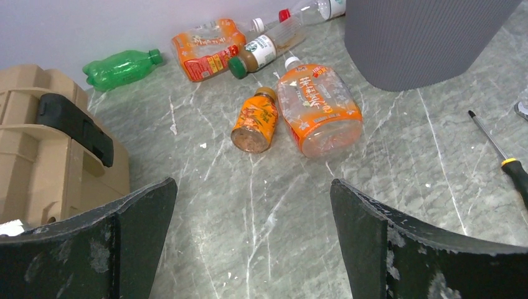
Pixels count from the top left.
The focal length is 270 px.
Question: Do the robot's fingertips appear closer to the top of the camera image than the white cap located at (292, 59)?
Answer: No.

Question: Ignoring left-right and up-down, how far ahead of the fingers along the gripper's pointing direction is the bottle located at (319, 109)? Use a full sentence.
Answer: Along the gripper's pointing direction, the bottle located at (319, 109) lies ahead of the fingertips by 9 in.

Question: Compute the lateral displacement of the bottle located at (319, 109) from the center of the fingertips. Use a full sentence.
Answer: Measured sideways from the fingers, the position of the bottle located at (319, 109) is 3 in to the right.

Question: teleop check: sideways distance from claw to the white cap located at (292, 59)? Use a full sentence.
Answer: The arm's lateral step to align the jaws with the white cap located at (292, 59) is 2 in to the right.

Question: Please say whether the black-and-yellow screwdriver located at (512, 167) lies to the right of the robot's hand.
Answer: Yes

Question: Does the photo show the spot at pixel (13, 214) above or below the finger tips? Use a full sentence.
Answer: In the photo, the spot at pixel (13, 214) is below the finger tips.

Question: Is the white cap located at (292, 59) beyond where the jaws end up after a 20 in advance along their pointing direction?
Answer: No

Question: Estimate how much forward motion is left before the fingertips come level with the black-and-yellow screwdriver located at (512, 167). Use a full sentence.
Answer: Ignoring sideways offset, the black-and-yellow screwdriver located at (512, 167) is ahead of the fingertips along the gripper's pointing direction by 5 in.

